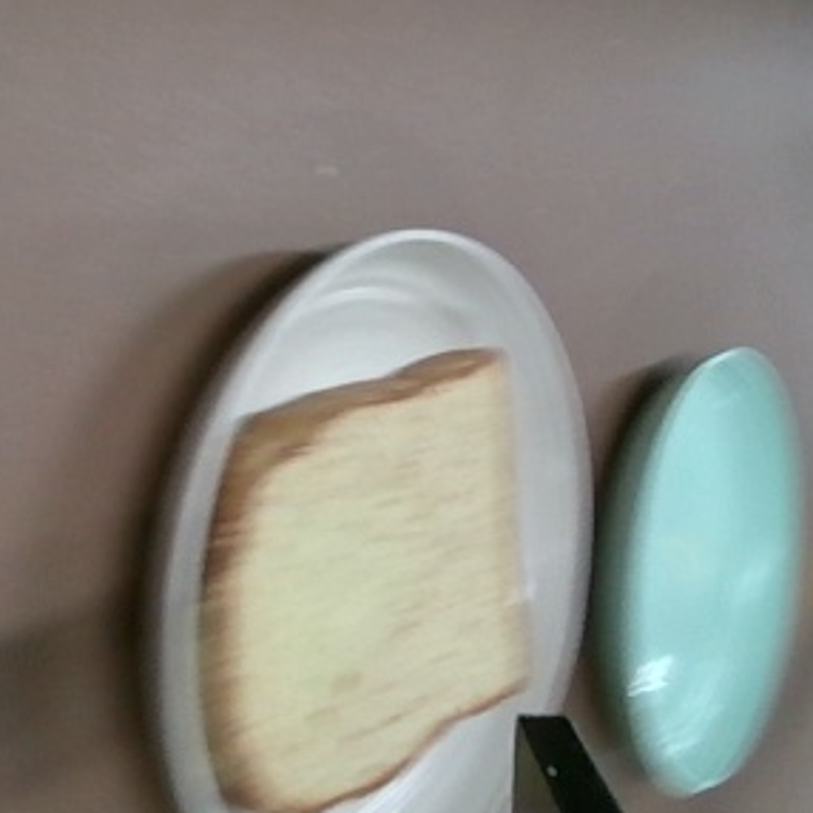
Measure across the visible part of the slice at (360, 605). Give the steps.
Real size ≈ 11.4 cm
Opposite edges: (344, 388), (375, 785)
Size in pixels = sqrt((375 - 344)^2 + (785 - 388)^2) = 398 px
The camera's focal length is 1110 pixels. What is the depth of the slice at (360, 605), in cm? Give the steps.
Distance from the camera = focal length * real size / size in pixels = 1110 * 11.4 / 398 = 31.8 cm
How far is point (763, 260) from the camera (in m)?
0.614
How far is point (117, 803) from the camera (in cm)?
27.0
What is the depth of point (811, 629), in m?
0.696
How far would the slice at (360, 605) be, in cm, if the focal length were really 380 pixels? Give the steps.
Distance from the camera = focal length * real size / size in pixels = 380 * 11.4 / 398 = 10.9 cm
